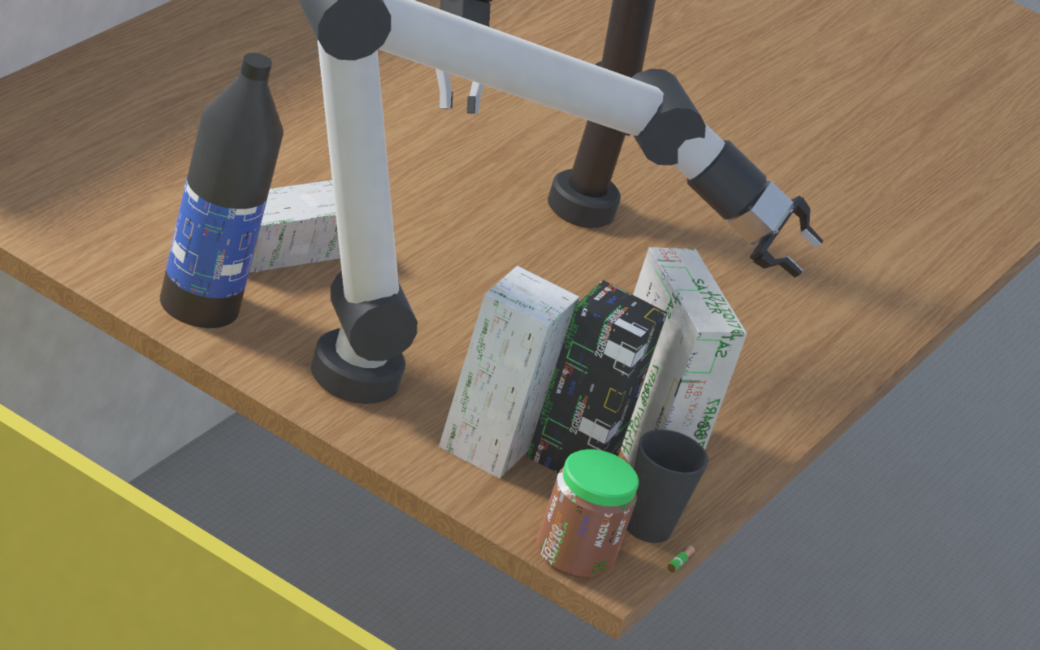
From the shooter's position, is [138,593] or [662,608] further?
[662,608]

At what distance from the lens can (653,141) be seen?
10.582 ft

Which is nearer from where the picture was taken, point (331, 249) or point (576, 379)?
point (576, 379)

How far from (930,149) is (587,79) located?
3.228 ft

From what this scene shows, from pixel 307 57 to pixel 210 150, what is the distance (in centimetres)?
68.4

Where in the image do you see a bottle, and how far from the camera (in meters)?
(223,201), 3.119 meters

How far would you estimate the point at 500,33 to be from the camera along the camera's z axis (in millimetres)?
3052

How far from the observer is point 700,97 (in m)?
3.942

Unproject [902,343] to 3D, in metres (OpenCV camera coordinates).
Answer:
(0.457, 0.022, 3.556)

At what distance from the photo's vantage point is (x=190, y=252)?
10.373 feet

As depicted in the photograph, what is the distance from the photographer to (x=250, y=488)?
4.452m

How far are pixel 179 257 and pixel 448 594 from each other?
1304mm

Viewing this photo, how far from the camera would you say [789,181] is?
12.516ft

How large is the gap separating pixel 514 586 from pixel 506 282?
1430 mm

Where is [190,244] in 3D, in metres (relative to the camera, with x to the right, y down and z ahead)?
(-0.349, -0.086, 3.158)

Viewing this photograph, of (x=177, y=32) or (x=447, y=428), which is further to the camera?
(x=177, y=32)

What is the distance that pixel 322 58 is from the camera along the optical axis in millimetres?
2934

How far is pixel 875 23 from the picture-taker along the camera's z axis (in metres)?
4.270

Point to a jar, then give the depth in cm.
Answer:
(588, 513), 296.4 cm
